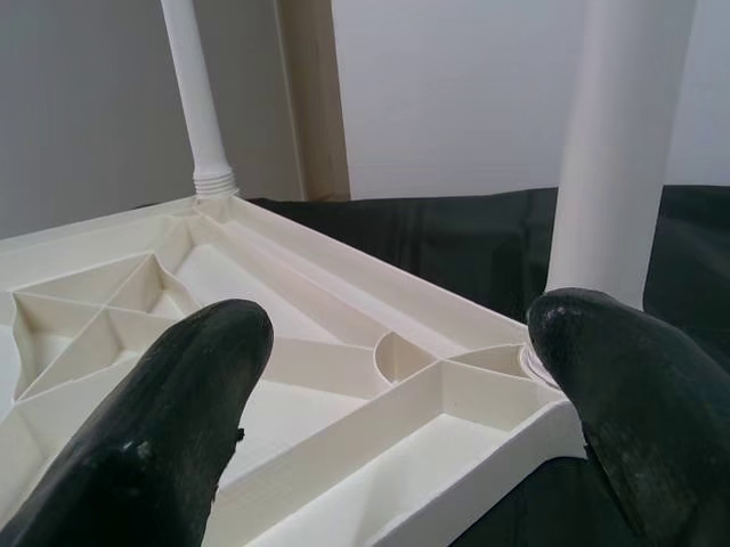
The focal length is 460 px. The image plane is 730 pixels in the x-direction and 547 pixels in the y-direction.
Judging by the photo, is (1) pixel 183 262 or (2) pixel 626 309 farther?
(1) pixel 183 262

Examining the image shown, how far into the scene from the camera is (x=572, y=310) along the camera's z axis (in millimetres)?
88

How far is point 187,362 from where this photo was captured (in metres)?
0.070

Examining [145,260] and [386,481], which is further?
[145,260]

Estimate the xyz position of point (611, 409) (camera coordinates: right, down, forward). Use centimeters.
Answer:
(3.9, 2.3, 7.3)

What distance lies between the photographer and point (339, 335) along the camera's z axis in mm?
275

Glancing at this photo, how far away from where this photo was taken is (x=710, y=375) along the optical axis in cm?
6.4

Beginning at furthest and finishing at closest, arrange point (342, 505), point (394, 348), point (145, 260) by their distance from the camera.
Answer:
1. point (145, 260)
2. point (394, 348)
3. point (342, 505)

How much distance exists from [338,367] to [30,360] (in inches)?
6.82

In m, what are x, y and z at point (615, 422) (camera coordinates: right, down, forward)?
(0.040, 0.024, 0.073)

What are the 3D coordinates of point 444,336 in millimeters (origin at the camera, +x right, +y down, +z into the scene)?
(42, 37, 247)

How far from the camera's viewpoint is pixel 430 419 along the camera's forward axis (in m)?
0.195

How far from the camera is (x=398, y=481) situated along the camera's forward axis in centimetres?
17.0

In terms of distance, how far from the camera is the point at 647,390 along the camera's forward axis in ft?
0.220

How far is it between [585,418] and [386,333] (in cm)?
15.1

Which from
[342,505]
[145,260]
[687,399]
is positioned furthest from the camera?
[145,260]

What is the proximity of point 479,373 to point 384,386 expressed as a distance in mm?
49

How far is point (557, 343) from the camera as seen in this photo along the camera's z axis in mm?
91

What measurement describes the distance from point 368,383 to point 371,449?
0.134ft

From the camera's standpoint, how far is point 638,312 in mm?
82

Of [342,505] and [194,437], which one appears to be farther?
[342,505]

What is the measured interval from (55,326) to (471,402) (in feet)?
0.801

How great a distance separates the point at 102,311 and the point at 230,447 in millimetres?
227
